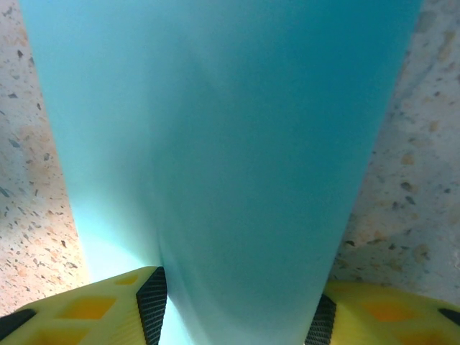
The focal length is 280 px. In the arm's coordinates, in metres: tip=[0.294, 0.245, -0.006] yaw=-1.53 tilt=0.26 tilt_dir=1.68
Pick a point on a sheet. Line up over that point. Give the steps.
Sheet: at (215, 144)
Where the gripper would land: (235, 279)
Offset right in the picture ≈ -0.004 m
Offset up in the picture ≈ 0.048 m
Picture right, in the arm's axes = (cos(yaw), sin(yaw)) = (cos(-1.53), sin(-1.53)) = (0.041, -0.999)
Picture up, in the arm's axes = (-sin(yaw), cos(yaw)) = (0.999, 0.041)
Move = offset right × picture right + offset up × picture up = -0.004 × (0.041, -0.999) + 0.048 × (0.999, 0.041) = (0.048, 0.006) m
Target = tip + move = (0.294, 0.245) + (0.048, 0.006) = (0.342, 0.251) m
Distance to move = √(0.048² + 0.006²) = 0.048 m
Lined up before moving (within 0.02 m)? 0.048 ≥ 0.02, so no
